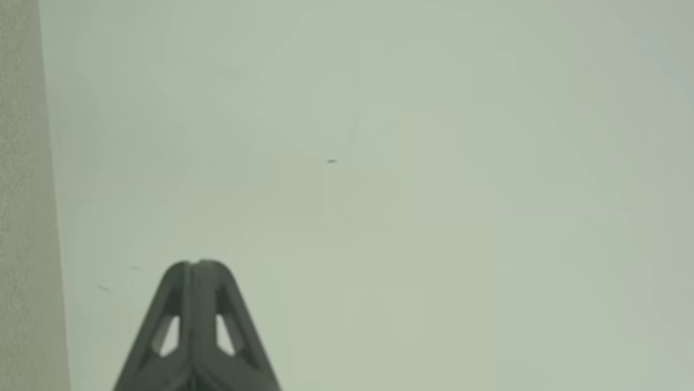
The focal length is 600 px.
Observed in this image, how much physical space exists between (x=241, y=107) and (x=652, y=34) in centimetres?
34.3

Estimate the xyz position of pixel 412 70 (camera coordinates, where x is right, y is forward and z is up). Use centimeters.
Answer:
(5.4, 56.7, 11.1)

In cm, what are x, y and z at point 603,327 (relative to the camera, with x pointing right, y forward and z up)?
(25.3, 68.1, -13.6)

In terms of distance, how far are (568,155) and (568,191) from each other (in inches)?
1.41

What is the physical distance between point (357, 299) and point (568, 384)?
246 millimetres

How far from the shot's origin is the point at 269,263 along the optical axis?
63.8cm

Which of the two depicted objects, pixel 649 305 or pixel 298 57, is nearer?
pixel 298 57

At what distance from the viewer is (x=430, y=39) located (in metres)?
0.556

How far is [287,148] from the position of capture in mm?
587

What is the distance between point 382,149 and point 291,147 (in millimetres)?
86

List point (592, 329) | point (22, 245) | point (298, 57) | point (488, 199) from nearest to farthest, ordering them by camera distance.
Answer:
1. point (22, 245)
2. point (298, 57)
3. point (488, 199)
4. point (592, 329)

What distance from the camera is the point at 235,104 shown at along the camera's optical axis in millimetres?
562

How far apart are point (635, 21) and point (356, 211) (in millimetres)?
277

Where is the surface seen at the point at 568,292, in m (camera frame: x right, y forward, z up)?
(0.214, 0.663, -0.098)

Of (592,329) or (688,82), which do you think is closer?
(688,82)

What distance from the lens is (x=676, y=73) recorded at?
572mm

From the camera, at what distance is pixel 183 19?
0.521 meters

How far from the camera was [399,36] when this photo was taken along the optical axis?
554 millimetres

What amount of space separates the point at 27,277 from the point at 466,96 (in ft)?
1.378

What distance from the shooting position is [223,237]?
622 mm

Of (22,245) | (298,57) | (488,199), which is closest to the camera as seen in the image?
(22,245)

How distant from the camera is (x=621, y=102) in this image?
583 millimetres

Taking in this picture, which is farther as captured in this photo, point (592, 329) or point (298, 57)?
point (592, 329)
